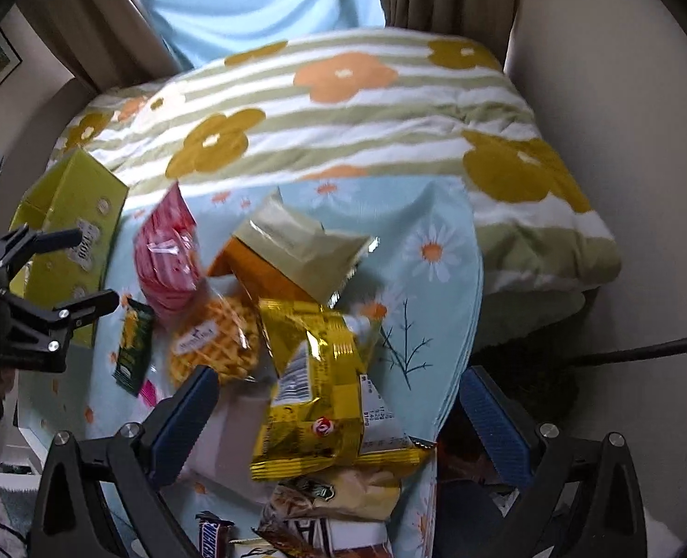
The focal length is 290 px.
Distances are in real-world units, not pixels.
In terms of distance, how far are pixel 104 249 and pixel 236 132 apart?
48.5 centimetres

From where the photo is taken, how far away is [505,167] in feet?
1.310

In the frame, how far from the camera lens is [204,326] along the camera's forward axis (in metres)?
0.204

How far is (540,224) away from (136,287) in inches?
21.76

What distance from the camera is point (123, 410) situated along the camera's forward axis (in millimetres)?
222

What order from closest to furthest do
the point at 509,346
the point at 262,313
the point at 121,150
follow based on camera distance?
the point at 262,313 < the point at 509,346 < the point at 121,150

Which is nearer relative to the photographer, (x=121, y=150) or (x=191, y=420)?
(x=191, y=420)

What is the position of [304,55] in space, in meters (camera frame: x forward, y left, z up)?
(0.711, 0.122, 0.731)

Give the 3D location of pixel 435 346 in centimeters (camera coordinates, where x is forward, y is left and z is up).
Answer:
(20.8, -7.1, -5.2)

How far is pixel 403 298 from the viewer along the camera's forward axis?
8.93 inches

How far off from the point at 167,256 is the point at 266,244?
0.088 m

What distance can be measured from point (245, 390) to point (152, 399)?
125 millimetres

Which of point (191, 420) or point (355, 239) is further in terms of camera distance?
point (355, 239)

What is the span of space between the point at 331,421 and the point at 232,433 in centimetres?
10.2

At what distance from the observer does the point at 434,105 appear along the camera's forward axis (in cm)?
56.0

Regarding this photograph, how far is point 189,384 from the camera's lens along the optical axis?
0.089m

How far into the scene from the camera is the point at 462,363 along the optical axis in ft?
0.547

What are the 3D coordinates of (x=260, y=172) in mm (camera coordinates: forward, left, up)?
(555, 173, 225)

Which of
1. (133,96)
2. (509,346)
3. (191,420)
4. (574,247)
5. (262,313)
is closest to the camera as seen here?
(191,420)

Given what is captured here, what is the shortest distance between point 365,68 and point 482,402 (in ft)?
2.790

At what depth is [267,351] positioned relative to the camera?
0.648ft

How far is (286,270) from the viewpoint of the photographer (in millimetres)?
200

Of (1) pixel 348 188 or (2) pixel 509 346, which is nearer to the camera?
(1) pixel 348 188
